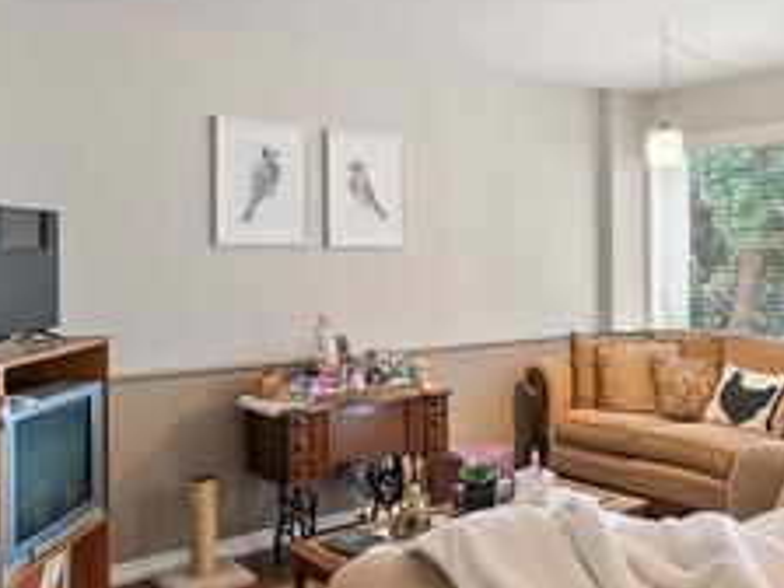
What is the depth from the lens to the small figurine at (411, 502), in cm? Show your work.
Edge pixels: (421, 460), (403, 540)
Real span across the line of sight ≈ 27.0 cm
Span in pixels = √((421 − 403)² + (540 − 460)²) = 82 px
Focal length ≈ 890 px
Distance = focal length × real span ÷ span in pixels = 890 × 27.0 ÷ 82 = 293.0 cm
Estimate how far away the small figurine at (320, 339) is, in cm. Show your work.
Edge pixels: (322, 313), (320, 371)
Real span across the line of sight ≈ 27.8 cm
Span in pixels = √((322 − 320)² + (371 − 313)²) = 58 px
Distance = focal length × real span ÷ span in pixels = 890 × 27.8 ÷ 58 = 426.6 cm
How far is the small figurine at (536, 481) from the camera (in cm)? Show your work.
Edge pixels: (536, 448), (536, 507)
Real span across the line of sight ≈ 20.8 cm
Span in pixels = 507 − 448 = 59 px
Distance = focal length × real span ÷ span in pixels = 890 × 20.8 ÷ 59 = 313.8 cm
